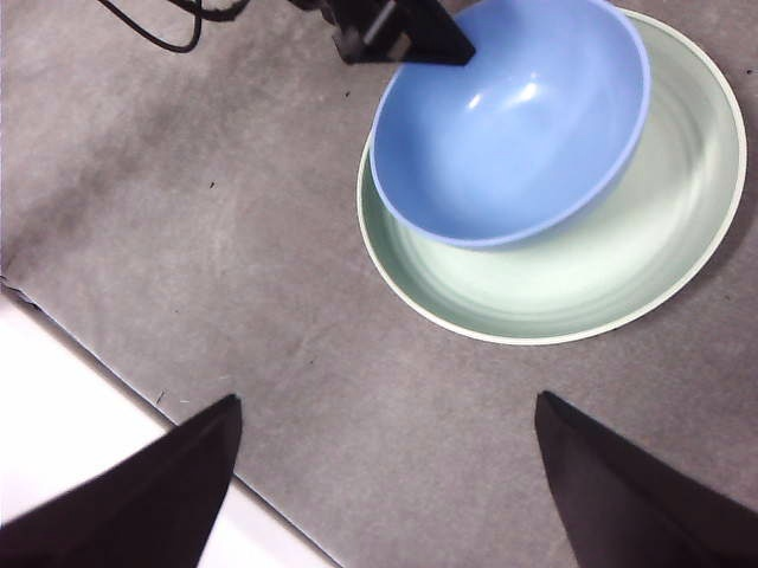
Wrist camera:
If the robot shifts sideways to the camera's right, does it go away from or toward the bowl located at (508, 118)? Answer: Toward.
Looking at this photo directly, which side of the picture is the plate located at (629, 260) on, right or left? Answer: Right.
